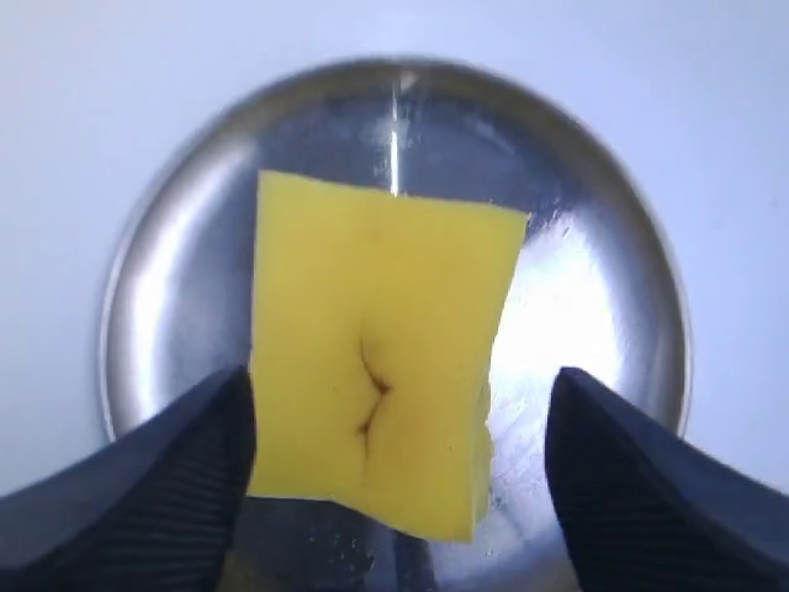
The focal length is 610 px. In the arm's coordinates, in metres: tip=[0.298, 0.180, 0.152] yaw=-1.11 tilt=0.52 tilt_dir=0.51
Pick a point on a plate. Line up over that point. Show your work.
Plate: pixel (162, 284)
Where the gripper would land: (399, 409)
Offset right in the image ≈ -0.114 m
Offset up in the image ≈ 0.054 m
Image right, in the arm's axes = (cos(yaw), sin(yaw)) = (cos(-1.11), sin(-1.11)) = (0.445, -0.896)
Image up, in the arm's axes = (-sin(yaw), cos(yaw)) = (0.896, 0.445)
Move = offset right * image right + offset up * image up = -0.114 * (0.445, -0.896) + 0.054 * (0.896, 0.445) = (-0.002, 0.126) m
Target = tip + move = (0.298, 0.180) + (-0.002, 0.126) = (0.296, 0.306) m
Length of the move = sqrt((-0.002)^2 + 0.126^2) = 0.126 m
Lined up before moving (within 0.02 m)? 0.126 >= 0.02, so no
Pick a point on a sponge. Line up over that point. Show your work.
Sponge: pixel (371, 334)
Where the gripper would land: (399, 409)
Offset right in the image ≈ -0.011 m
Offset up in the image ≈ 0.029 m
Image right, in the arm's axes = (cos(yaw), sin(yaw)) = (cos(-1.11), sin(-1.11)) = (0.445, -0.896)
Image up, in the arm's axes = (-sin(yaw), cos(yaw)) = (0.896, 0.445)
Move = offset right * image right + offset up * image up = -0.011 * (0.445, -0.896) + 0.029 * (0.896, 0.445) = (0.021, 0.023) m
Target = tip + move = (0.298, 0.180) + (0.021, 0.023) = (0.319, 0.203) m
Length of the move = sqrt(0.021^2 + 0.023^2) = 0.031 m
Lined up before moving (within 0.02 m)? 0.031 >= 0.02, so no
